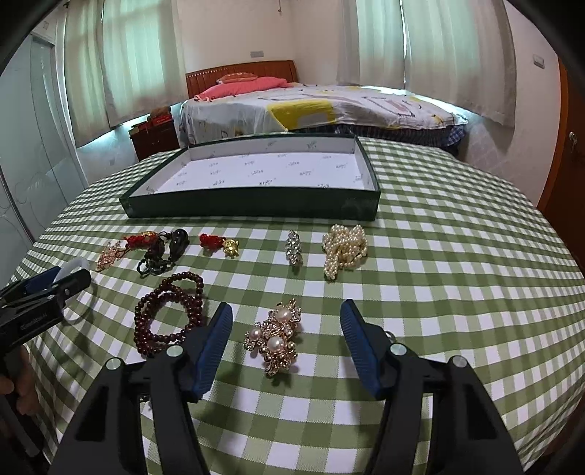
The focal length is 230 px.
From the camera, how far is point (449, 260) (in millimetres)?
167

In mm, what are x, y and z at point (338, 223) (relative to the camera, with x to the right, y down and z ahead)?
(53, -27, 216)

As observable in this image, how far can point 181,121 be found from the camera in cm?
193.7

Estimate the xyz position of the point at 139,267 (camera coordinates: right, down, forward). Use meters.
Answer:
(-0.141, 0.015, 0.184)

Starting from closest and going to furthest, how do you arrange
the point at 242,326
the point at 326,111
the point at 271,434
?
the point at 271,434 < the point at 242,326 < the point at 326,111

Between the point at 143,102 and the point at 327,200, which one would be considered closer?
the point at 327,200

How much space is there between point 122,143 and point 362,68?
8.291 feet

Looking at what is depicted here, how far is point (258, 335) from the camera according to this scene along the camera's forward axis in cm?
12.9

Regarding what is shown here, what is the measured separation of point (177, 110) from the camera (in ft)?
6.064

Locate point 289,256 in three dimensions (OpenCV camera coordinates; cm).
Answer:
(0.4, 0.4, 18.3)

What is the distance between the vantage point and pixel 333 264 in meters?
0.165

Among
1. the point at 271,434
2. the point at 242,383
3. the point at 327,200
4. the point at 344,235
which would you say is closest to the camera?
the point at 271,434

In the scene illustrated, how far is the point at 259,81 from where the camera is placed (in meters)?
1.767

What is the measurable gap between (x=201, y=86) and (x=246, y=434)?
273.3 centimetres

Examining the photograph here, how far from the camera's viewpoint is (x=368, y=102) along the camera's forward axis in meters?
0.755

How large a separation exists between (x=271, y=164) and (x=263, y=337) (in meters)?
0.284

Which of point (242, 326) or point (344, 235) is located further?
point (344, 235)

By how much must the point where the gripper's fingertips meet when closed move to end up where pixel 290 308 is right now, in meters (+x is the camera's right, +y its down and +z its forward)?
(0.003, -0.001, 0.006)

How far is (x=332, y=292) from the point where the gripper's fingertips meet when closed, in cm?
4.5

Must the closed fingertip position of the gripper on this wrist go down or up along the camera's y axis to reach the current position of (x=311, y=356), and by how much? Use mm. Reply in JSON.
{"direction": "down", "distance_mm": 27}

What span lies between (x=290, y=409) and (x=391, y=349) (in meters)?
0.072

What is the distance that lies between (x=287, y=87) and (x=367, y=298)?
2401 millimetres

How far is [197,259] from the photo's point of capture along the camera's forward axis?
0.195m

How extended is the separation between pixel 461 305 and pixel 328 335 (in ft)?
0.368

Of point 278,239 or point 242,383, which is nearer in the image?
point 242,383

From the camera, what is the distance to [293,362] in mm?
122

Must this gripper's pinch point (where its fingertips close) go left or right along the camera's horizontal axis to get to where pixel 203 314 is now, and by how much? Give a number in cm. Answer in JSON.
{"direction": "left", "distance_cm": 6.1}
